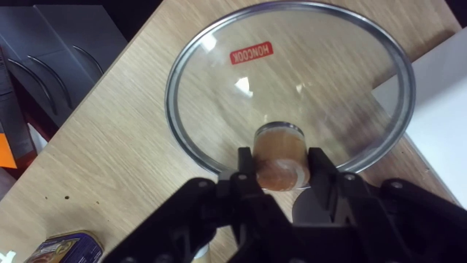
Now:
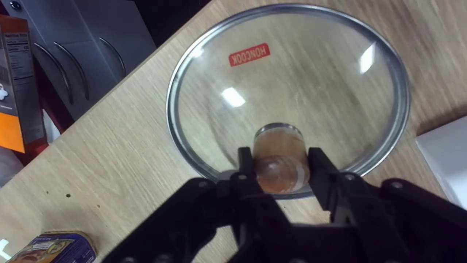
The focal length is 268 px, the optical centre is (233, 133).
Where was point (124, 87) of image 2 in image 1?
[104, 84]
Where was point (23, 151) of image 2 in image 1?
[15, 166]
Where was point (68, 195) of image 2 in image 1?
[66, 197]
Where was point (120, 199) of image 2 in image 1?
[117, 193]
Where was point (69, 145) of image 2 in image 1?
[59, 149]
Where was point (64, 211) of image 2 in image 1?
[65, 213]
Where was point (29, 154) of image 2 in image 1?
[21, 168]
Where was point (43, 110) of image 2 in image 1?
[28, 124]
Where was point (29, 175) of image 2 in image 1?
[26, 184]
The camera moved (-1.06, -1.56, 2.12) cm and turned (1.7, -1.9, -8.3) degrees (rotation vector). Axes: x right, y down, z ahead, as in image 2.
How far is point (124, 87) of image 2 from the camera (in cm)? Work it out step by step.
In image 1: (104, 84)
Lens distortion: small
With the camera's turn undone = (104, 84) rotated by (-1.7, 1.9, 8.3) degrees = (123, 76)
Parallax in y = 76 - 87 = -11 px
Pixels from centre = 76 - 133 = -57 px
Depth = (focal length * move down - pixels from centre * move ahead) / parallax = (268 * (-1.56) - (-57) * 2.12) / (-11) = (-418.08 - (-120.84)) / (-11) = -297.24 / (-11) = 27.0 cm
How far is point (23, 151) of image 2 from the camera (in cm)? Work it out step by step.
In image 1: (15, 166)
Lens distortion: small
With the camera's turn undone = (15, 166) rotated by (-1.7, 1.9, 8.3) degrees = (26, 143)
Parallax in y = 143 - 151 = -8 px, too small to triangulate
Depth by eye ≈ 56.2 cm
